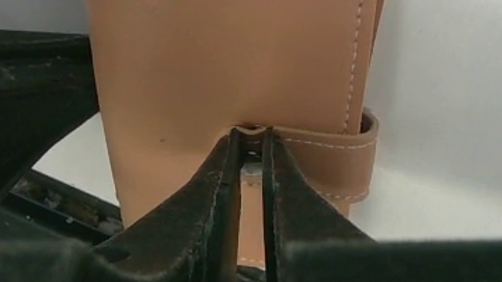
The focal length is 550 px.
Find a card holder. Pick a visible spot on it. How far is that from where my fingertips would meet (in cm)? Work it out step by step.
Where the fingertips would meet: at (253, 150), depth ≈ 14.9 cm
Card holder: at (218, 35), depth ≈ 13.3 cm
Ahead = object depth − fingertip depth = 13.3 − 14.9 = -1.6 cm
Right of the fingertips ≈ -0.8 cm
Down from the fingertips ≈ -3.0 cm
Total distance = √(ahead² + right² + down²) = √((-1.6)² + (-0.8)² + (-3.0)²) = 3.5 cm
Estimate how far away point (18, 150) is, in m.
0.15
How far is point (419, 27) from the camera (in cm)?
13.5
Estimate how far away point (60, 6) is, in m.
0.16
